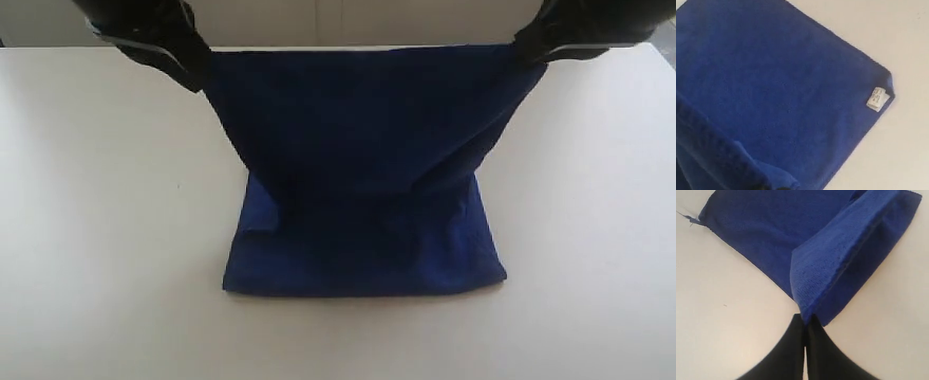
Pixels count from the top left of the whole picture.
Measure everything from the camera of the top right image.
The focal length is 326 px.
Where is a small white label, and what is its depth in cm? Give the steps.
Location: (877, 98)
Edges: (871, 108), (885, 88)
Size in pixels = √((885 - 871)² + (108 - 88)²) = 24 px
Actual size ≈ 3.1 cm
Depth = focal length × actual size / size in pixels = 326 × 3.1 / 24 = 42.1 cm
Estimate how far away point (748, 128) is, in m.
0.38
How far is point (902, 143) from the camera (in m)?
0.39
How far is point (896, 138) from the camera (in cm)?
39.0
